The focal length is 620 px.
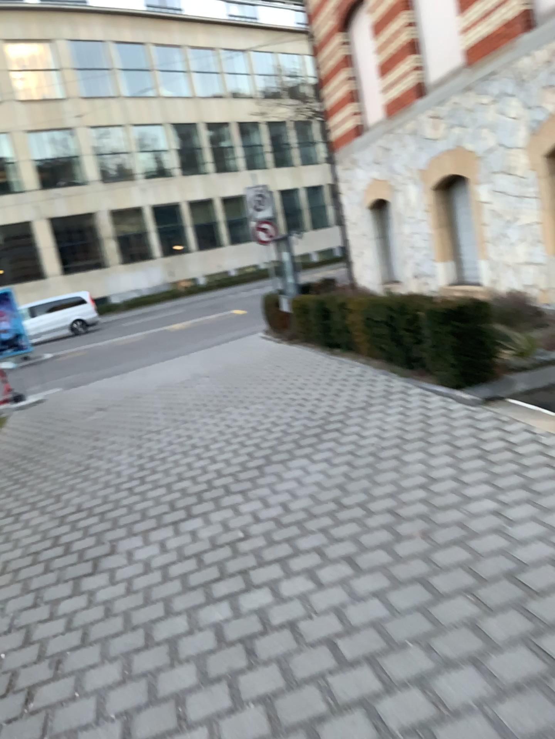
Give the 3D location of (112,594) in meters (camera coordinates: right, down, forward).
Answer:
(-0.85, 1.21, 3.22)

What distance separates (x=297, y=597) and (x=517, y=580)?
0.94 metres

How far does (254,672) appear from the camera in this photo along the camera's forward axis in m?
2.31

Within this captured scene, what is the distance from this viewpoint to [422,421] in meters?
4.91

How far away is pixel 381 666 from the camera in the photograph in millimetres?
2176

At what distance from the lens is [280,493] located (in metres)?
4.14

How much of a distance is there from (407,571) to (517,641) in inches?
27.0

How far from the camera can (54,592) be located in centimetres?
341

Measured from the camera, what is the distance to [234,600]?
2877 mm

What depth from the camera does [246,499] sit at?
417cm

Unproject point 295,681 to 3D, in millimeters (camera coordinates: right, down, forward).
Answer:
(67, 1141, 2209)

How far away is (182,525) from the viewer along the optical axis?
3936 millimetres

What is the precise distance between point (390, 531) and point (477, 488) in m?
0.63

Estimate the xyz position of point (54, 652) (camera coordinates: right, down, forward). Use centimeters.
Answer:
(-100, 131, 279)

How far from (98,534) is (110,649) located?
4.83ft

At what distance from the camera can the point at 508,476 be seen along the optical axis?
3.61 metres
